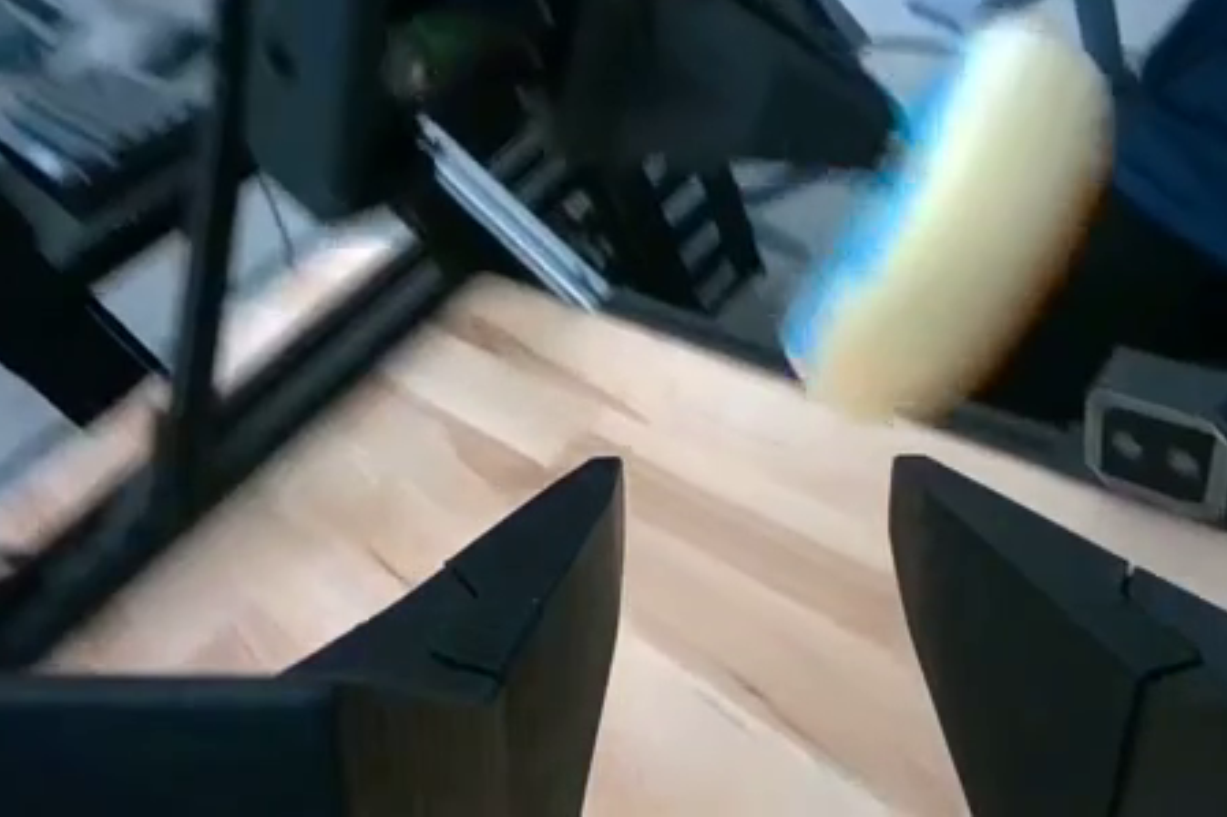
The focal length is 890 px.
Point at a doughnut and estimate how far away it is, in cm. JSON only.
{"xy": [963, 219], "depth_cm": 14.2}
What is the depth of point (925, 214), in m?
0.144
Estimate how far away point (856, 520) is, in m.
0.359
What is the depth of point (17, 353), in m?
0.754
